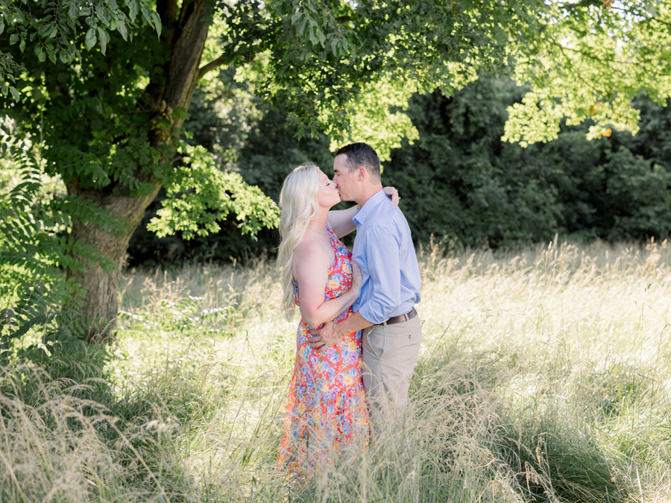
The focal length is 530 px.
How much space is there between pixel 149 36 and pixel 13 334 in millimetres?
3460

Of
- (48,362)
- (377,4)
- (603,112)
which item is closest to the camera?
(48,362)

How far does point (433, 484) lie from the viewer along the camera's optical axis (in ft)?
9.73

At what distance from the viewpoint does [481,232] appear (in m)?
17.0

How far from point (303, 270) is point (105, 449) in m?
1.40

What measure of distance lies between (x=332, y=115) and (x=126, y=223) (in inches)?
104

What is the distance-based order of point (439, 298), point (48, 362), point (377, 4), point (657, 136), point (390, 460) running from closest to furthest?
1. point (390, 460)
2. point (48, 362)
3. point (377, 4)
4. point (439, 298)
5. point (657, 136)

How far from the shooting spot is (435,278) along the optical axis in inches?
315

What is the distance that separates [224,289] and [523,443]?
7800 millimetres

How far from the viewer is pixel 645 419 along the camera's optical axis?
397cm

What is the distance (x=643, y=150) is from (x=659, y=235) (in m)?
3.47

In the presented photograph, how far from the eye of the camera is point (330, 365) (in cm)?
318

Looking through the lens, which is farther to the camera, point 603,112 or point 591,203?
point 591,203

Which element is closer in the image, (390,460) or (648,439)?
(390,460)

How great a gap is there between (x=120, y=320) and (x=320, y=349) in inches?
201

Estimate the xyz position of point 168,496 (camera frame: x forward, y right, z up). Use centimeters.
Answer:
(274, -86, -127)

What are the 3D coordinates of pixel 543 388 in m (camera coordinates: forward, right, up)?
(4.37, 1.71, -1.13)

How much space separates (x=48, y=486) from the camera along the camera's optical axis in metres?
2.45

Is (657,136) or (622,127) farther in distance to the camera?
(657,136)

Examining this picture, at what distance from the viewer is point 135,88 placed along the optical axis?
20.1 feet

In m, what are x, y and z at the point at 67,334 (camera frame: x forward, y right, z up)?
(4.36, -2.20, -0.69)

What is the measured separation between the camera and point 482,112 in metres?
16.7

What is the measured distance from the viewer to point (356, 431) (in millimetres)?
3055
